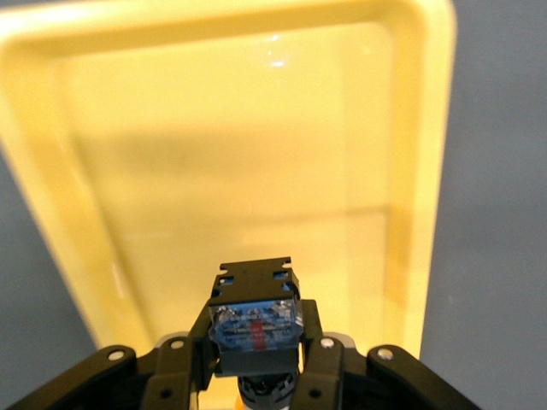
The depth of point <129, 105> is 22 centimeters.
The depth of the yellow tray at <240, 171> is 24 centimeters.
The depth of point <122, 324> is 28 centimeters.
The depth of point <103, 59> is 20 centimeters.
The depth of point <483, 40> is 20 centimeters.
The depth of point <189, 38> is 20 centimeters.
